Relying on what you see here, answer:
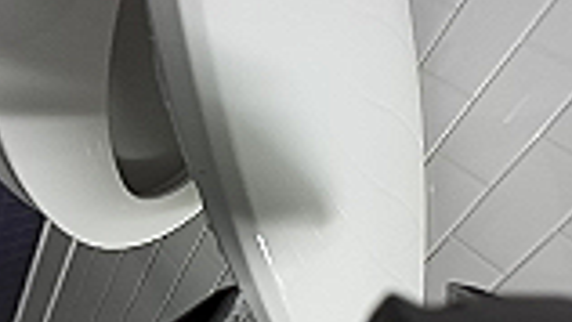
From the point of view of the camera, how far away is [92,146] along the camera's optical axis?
25.6cm

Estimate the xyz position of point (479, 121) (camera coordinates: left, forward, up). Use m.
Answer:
(-0.238, 0.402, 0.049)

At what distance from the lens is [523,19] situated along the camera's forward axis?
379 mm

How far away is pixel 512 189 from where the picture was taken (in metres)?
0.389

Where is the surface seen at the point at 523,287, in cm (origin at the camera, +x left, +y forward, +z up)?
(-28.6, 38.7, -15.3)

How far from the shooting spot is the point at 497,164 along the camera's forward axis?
39.5 centimetres

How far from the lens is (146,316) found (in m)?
0.720

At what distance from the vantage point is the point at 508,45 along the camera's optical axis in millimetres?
386

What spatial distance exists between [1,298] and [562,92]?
49.38 inches

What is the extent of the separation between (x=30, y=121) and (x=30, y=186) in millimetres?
50

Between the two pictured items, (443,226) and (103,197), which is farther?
(443,226)

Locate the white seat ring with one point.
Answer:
[56,164]

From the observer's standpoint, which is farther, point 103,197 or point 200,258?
point 200,258

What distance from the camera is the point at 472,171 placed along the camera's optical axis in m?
0.408

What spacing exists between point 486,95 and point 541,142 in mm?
80

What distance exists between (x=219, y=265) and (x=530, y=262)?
47.3cm

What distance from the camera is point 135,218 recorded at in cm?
33.0

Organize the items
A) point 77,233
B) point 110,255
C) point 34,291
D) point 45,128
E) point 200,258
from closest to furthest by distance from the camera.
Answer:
point 45,128 < point 77,233 < point 200,258 < point 110,255 < point 34,291
